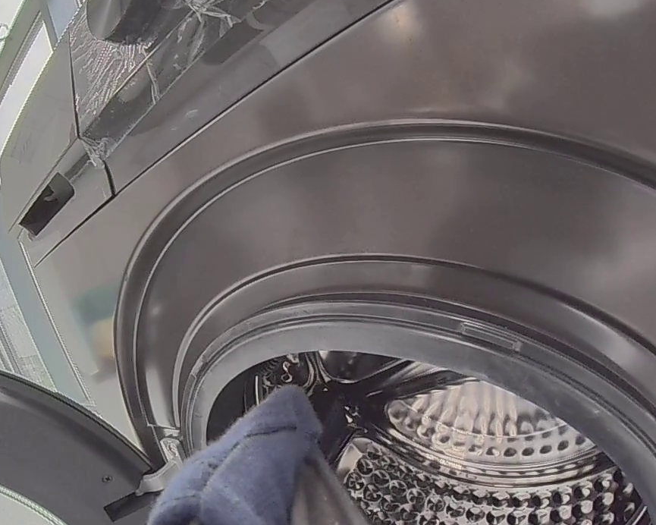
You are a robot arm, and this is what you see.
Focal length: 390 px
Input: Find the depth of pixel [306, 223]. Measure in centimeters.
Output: The depth is 16.1cm.
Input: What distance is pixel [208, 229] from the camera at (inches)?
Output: It's roughly 7.3in from the lens.
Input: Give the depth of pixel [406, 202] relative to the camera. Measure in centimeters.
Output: Its depth is about 13.7cm.
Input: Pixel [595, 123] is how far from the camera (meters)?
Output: I'd say 0.096m.
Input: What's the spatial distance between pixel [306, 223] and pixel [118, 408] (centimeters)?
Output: It comes to 27.8cm.
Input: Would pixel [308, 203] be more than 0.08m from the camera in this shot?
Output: Yep.
